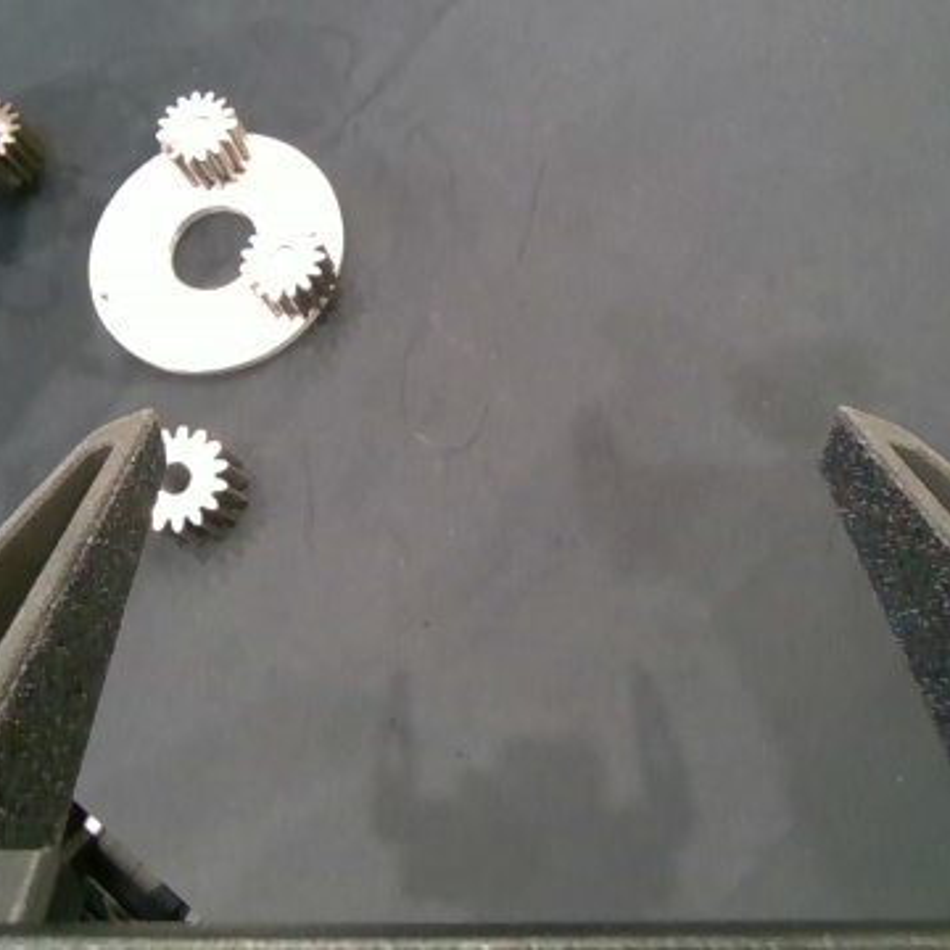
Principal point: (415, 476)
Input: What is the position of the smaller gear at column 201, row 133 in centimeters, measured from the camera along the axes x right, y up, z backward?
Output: [-11.1, 17.8, -44.2]
